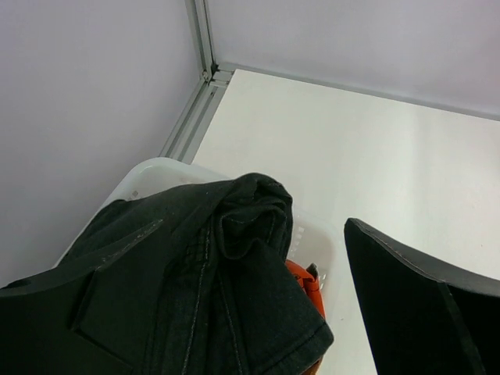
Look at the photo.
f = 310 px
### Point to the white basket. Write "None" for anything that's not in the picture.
(156, 168)

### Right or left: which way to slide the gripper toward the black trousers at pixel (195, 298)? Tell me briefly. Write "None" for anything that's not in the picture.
left

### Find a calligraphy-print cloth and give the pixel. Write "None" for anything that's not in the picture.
None

